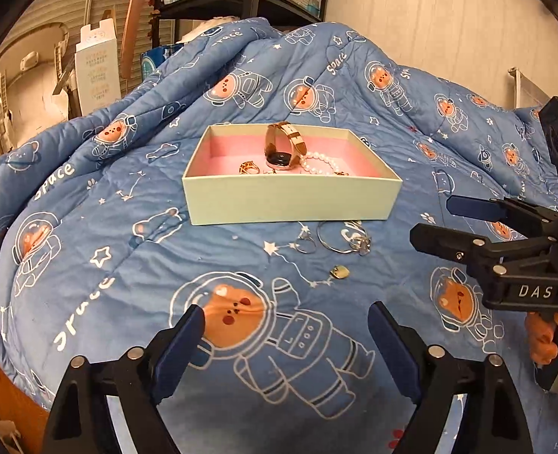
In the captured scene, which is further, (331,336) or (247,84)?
(247,84)

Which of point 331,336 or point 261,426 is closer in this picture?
point 261,426

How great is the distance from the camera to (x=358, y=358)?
11.8 centimetres

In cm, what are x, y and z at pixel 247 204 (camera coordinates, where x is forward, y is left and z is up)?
(19.6, 2.6, 1.9)

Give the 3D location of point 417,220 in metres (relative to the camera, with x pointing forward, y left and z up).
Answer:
(0.235, -0.159, 0.010)

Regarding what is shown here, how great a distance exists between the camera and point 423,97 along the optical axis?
15.91 inches

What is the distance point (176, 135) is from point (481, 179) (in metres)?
0.65

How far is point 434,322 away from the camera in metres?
0.14

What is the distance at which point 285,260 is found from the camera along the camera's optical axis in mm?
180

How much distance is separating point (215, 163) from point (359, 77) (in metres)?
0.36

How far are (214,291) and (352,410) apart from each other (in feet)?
0.38

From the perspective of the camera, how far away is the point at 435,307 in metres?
0.15

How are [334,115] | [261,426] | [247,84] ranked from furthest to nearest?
[334,115]
[247,84]
[261,426]

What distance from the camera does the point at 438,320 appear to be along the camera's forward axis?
142 mm

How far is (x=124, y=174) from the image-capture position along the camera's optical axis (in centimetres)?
25.1

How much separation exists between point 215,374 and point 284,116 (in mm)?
397

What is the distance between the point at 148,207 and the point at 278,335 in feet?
0.59

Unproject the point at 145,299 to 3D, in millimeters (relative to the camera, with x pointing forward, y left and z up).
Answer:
(136, 92, -48)

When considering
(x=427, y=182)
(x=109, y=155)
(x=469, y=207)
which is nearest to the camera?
(x=469, y=207)

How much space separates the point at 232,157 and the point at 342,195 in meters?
0.18

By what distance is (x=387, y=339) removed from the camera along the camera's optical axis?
8.3 cm

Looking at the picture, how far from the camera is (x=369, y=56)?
37.5 cm

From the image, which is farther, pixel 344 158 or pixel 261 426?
pixel 344 158
